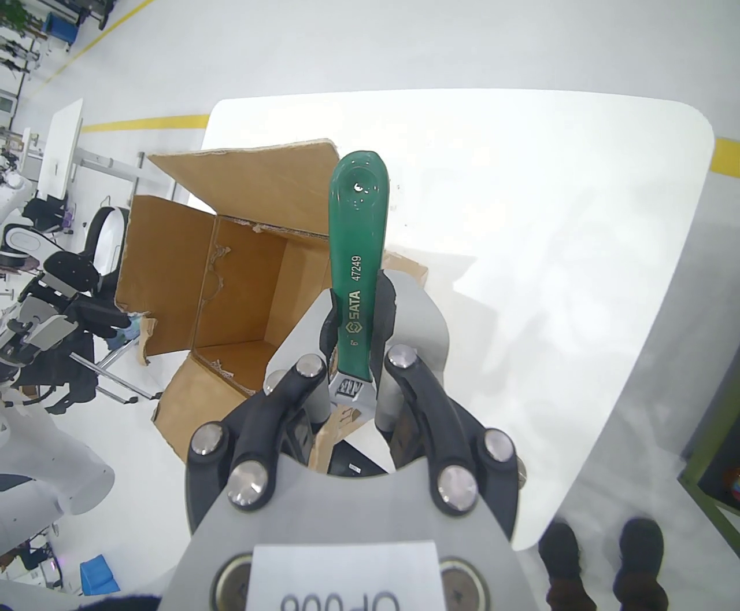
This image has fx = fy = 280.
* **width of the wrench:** 2.0cm
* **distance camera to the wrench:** 10.0cm
